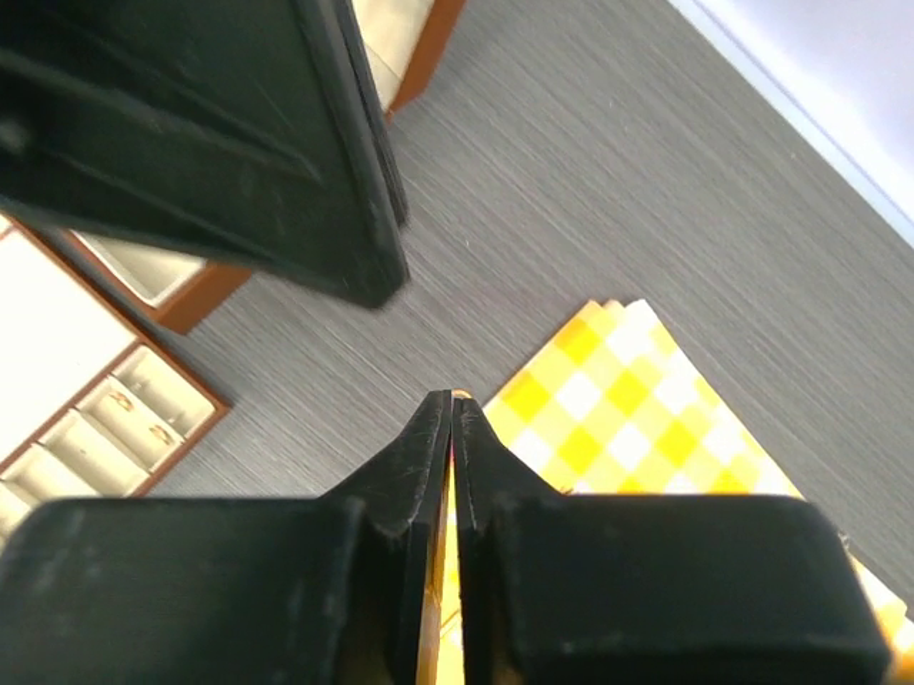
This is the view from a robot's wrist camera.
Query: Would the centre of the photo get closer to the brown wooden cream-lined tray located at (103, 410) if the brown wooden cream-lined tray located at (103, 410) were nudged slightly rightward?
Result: yes
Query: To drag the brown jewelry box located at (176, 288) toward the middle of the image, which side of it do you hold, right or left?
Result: right
